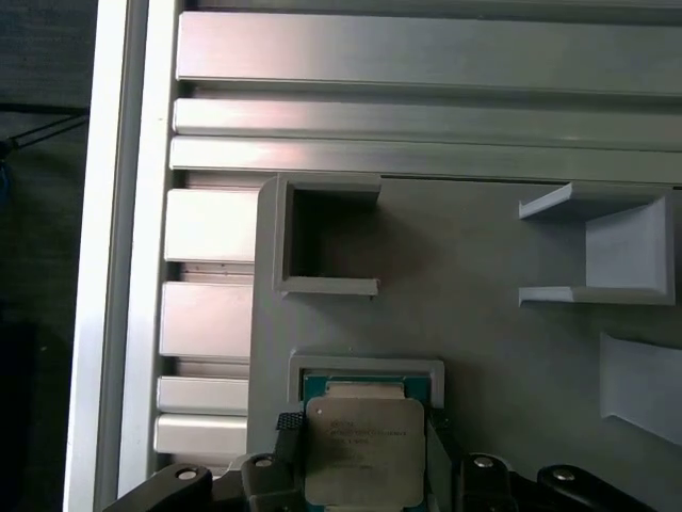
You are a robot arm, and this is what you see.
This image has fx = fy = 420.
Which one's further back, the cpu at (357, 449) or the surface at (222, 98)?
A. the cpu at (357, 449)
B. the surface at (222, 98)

B.

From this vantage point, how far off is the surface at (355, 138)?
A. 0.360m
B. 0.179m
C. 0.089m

B.

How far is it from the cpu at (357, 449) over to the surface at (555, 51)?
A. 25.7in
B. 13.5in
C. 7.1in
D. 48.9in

C.

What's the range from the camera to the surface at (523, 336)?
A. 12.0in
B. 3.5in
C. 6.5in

C.

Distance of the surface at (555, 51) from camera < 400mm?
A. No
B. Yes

B.

